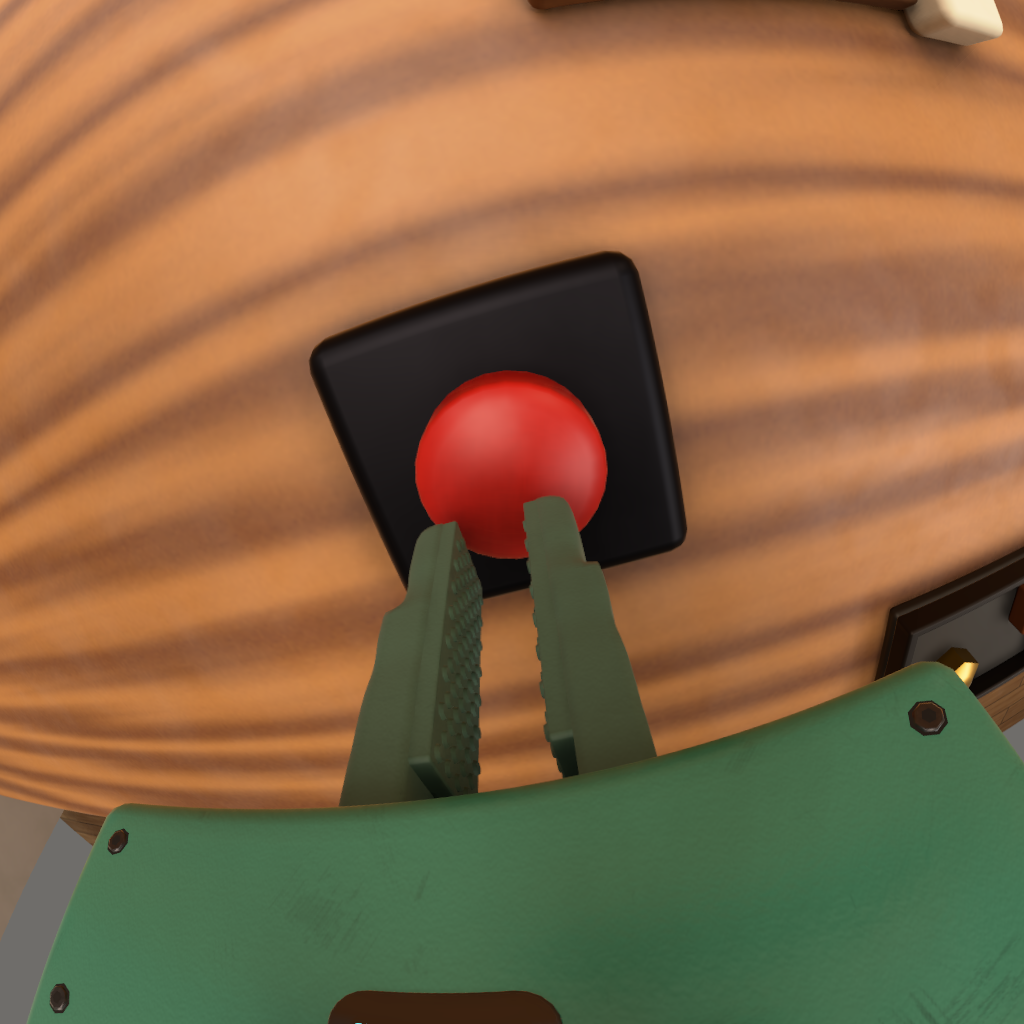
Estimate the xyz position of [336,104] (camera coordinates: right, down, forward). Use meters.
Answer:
(-0.053, -0.123, 0.118)

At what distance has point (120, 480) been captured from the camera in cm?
17.3

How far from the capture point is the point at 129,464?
170 millimetres

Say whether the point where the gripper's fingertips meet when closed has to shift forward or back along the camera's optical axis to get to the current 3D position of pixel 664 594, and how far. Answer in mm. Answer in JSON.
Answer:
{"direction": "forward", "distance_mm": 53}

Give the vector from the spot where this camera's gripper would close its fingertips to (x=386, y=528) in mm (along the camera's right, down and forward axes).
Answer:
(-37, 4, 16)

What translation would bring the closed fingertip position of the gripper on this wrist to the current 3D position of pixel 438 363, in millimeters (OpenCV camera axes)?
(-17, -42, -8)

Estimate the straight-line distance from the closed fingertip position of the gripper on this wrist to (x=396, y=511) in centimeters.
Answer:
3.5

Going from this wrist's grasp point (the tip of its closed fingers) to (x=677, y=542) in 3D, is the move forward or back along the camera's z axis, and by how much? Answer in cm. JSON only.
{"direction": "forward", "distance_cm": 2.0}

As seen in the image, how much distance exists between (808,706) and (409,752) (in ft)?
0.833

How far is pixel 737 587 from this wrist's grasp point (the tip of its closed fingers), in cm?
11.3

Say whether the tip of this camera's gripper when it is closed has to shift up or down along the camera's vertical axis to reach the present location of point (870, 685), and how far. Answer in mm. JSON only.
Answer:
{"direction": "down", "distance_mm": 16}

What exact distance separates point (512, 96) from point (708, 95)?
0.061 metres

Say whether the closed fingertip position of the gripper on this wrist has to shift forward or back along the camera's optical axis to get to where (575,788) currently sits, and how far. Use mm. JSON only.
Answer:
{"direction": "back", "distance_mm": 102}

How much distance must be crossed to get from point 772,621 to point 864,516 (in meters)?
0.061

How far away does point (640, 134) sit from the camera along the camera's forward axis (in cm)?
12.4

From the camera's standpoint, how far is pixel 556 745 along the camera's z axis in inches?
2.57

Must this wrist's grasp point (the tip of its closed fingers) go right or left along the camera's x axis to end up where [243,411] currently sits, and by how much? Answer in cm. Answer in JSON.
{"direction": "left", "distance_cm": 9.0}

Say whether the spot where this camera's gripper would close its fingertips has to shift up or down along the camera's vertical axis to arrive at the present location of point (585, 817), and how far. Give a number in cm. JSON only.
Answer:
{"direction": "down", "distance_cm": 2.5}

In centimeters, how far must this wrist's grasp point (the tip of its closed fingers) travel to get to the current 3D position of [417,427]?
3.5

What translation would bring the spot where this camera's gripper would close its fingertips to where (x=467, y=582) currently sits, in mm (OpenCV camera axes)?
(-7, 15, -25)
